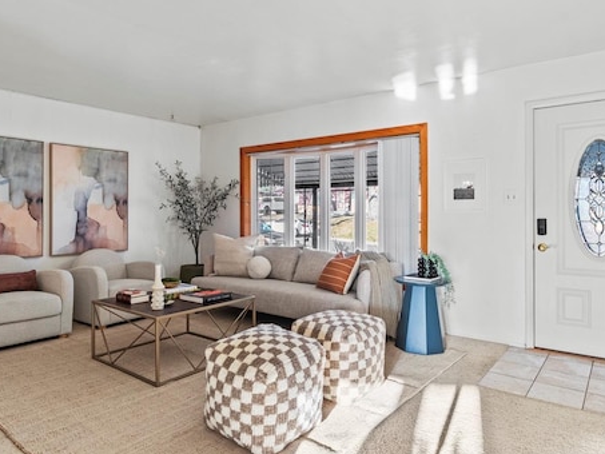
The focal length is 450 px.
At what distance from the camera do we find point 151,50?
3.53 m

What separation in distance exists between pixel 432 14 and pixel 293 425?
2628 mm

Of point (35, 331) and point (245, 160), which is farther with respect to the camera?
point (245, 160)

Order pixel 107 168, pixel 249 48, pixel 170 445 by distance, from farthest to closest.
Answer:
pixel 107 168
pixel 249 48
pixel 170 445

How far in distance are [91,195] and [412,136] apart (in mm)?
3725

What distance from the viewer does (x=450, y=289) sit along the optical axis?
171 inches

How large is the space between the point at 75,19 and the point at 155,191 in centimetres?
324

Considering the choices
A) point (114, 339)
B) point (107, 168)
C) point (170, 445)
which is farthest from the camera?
point (107, 168)

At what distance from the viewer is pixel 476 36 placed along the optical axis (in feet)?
10.7

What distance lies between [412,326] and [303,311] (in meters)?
0.98

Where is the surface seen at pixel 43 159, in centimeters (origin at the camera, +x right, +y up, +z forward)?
(-281, 74, 488)

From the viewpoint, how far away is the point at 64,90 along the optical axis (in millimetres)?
4616

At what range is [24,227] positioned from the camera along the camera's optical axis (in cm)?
473

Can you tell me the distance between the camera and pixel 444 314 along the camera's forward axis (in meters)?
4.41

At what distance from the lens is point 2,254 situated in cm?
458

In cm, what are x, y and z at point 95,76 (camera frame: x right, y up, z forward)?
(-194, 141, 418)

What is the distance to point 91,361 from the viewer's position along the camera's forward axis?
3585 millimetres

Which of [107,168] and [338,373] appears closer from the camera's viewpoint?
[338,373]

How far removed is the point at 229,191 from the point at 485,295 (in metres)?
3.53

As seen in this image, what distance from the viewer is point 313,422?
2488 mm

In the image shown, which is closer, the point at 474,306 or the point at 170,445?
the point at 170,445

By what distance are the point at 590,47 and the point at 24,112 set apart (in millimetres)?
5355

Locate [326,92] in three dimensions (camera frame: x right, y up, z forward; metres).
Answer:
(0.26, 1.45, 4.81)
